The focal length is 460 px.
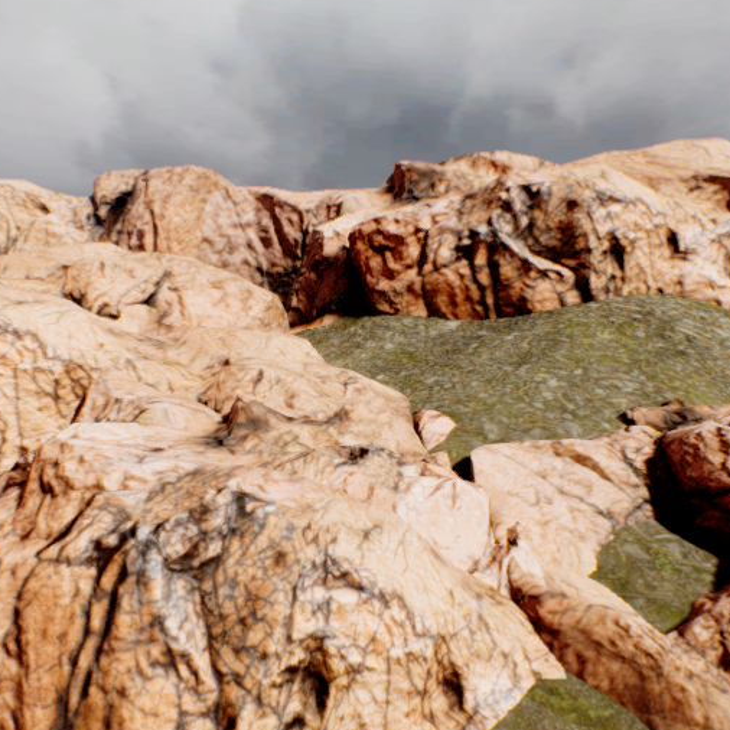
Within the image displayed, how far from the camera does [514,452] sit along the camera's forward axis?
81.3 ft

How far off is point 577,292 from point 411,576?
41.0 m

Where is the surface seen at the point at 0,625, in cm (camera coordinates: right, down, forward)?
(-1052, 752, 1247)

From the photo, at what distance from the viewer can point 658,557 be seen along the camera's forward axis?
19507mm

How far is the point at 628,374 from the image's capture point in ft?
112

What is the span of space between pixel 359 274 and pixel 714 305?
124 feet

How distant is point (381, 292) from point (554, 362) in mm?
22522

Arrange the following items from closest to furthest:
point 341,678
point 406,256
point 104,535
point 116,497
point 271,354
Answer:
point 341,678 → point 104,535 → point 116,497 → point 271,354 → point 406,256

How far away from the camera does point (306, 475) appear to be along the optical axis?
60.7 feet

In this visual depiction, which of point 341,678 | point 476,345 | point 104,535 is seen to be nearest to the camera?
point 341,678

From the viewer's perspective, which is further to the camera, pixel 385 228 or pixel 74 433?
pixel 385 228

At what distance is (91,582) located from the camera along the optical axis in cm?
1227

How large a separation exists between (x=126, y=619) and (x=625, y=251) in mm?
51879

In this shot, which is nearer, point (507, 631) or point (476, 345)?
point (507, 631)

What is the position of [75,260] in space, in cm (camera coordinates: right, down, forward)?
(-2935, -1050, 4642)

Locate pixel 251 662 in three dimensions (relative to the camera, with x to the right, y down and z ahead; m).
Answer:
(-2.80, 7.37, 10.85)

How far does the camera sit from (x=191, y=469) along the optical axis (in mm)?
16046

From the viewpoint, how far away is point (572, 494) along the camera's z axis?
890 inches

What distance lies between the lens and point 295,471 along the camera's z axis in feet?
61.7

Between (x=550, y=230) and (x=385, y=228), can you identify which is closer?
(x=550, y=230)

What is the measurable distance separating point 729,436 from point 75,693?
87.3ft

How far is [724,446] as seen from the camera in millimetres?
21276

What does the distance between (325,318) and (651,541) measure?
1713 inches
